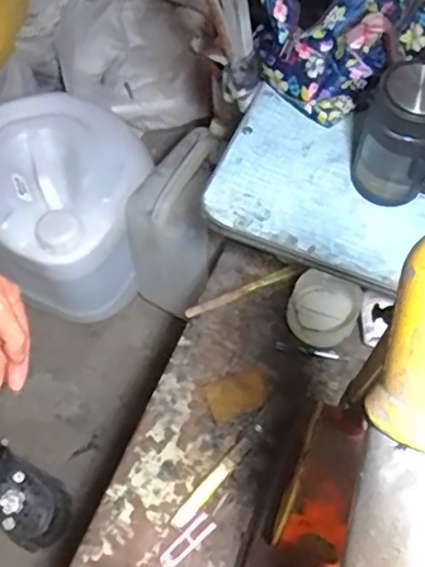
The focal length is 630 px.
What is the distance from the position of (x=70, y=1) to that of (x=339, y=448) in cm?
120.6

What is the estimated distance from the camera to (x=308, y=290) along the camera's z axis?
0.82 m

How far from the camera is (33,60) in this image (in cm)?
141.7

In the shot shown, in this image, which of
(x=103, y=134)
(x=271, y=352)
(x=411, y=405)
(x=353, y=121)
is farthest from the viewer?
(x=103, y=134)

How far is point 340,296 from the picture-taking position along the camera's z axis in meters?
0.82

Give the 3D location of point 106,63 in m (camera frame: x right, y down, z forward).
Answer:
(-0.220, -0.464, 1.362)

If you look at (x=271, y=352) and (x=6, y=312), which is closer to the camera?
(x=6, y=312)

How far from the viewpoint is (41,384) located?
120.7 cm

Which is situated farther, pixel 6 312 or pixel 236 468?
pixel 236 468

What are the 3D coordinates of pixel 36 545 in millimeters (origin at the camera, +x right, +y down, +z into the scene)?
(-284, 427, 1049)

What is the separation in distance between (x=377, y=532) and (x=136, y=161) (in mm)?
817

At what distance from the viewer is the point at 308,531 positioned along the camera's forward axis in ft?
1.67

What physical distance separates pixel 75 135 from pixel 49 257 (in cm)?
19.8

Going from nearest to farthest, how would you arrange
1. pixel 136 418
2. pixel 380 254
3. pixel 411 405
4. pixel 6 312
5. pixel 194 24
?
pixel 411 405 < pixel 6 312 < pixel 380 254 < pixel 136 418 < pixel 194 24

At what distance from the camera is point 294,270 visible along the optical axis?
2.727 ft

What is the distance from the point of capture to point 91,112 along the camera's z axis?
40.97 inches

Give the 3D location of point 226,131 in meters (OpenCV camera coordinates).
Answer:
(0.024, -0.244, 1.014)

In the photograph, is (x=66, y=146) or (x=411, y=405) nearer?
(x=411, y=405)

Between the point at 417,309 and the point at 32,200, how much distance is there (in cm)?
85.5

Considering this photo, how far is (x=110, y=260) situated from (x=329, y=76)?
1.730 ft

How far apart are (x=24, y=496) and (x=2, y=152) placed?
55.2 centimetres

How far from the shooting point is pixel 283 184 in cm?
68.7

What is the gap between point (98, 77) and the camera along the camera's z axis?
1374 millimetres
